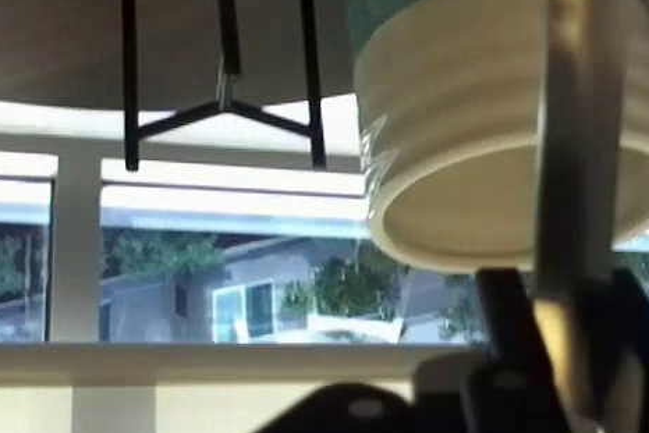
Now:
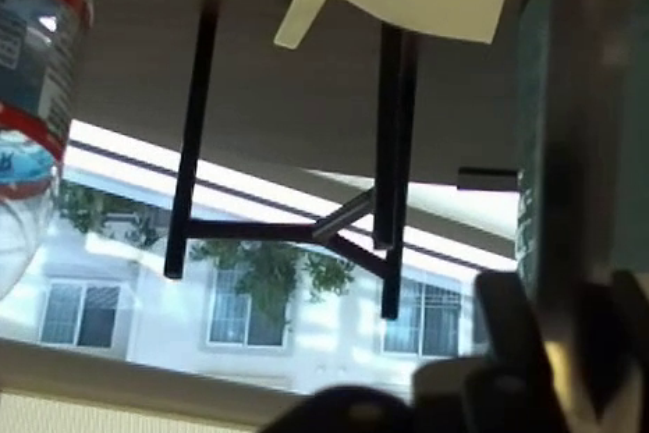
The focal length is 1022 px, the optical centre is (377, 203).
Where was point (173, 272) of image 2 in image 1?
[132, 166]
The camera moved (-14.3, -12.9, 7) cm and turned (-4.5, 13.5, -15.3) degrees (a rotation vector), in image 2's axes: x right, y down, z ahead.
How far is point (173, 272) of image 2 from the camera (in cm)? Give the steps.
Same point in image 1: (132, 166)
Lens distortion: small
Without the rotation = (132, 166) rotated by (4.5, -13.5, 15.3) degrees = (-111, -25)
Shift in y = -25 - 272 = -297 px
Pixels from centre = -25 - 203 = -228 px
Depth = (focal length · move down - pixels from centre · move ahead) / shift = (1022 · (-12.9) - (-228) · 7) / (-297) = (-13183.8 - (-1596)) / (-297) = -11587.8 / (-297) = 39.0 cm
